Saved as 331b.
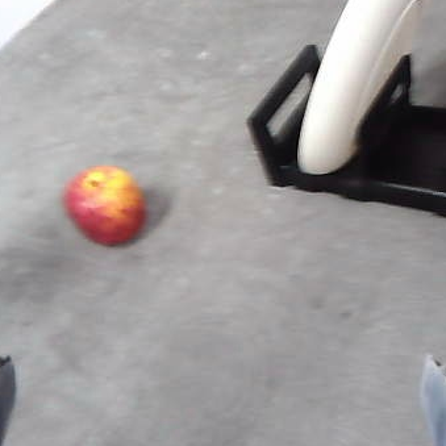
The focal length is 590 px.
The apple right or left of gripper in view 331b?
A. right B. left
B
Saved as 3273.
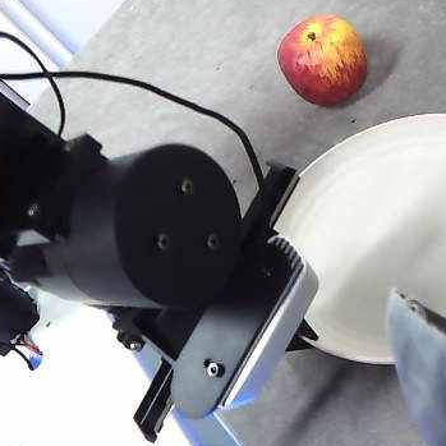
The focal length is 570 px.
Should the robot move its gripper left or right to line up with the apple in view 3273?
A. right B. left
A
